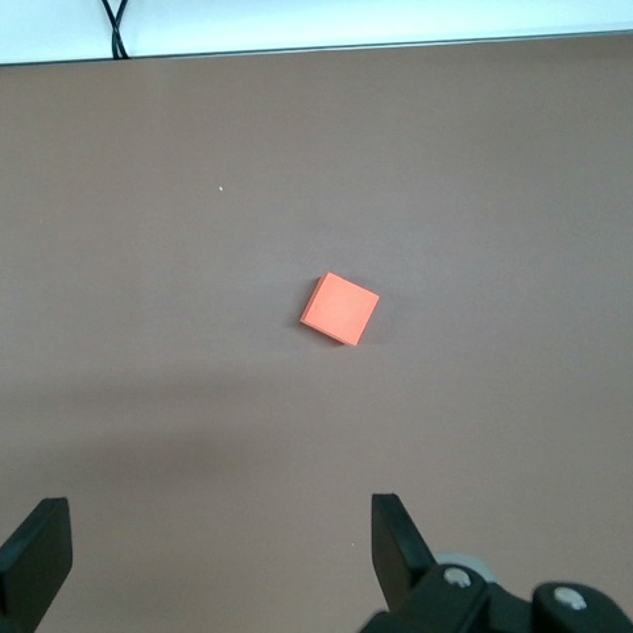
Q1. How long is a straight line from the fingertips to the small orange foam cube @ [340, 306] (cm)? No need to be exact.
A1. 41 cm, roughly.

